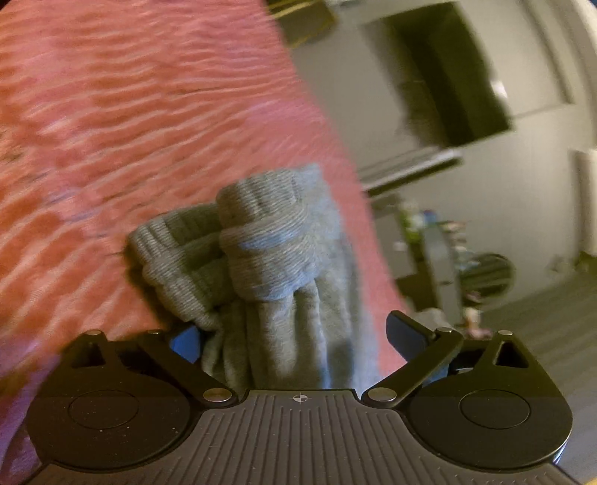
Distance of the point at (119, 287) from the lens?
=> 0.11 m.
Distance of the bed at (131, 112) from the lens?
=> 0.12 m.
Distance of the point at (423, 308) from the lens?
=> 1.63 m.
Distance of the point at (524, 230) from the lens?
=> 1.55 m.
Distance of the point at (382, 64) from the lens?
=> 1.43 m.
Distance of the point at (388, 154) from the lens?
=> 1.68 m.
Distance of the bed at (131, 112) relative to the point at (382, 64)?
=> Somewhere around 1.80 m.
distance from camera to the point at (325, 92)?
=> Roughly 1.59 m from the viewpoint.
